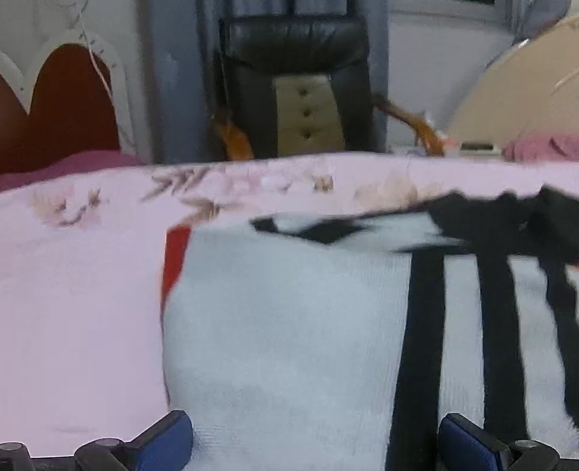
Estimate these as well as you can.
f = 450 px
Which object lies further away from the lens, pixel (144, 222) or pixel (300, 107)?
pixel (300, 107)
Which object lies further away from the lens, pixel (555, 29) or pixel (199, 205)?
pixel (555, 29)
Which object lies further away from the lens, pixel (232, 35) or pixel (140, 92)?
pixel (140, 92)
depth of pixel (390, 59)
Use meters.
around 1.49 m
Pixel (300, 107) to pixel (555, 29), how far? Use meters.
around 1.04 m
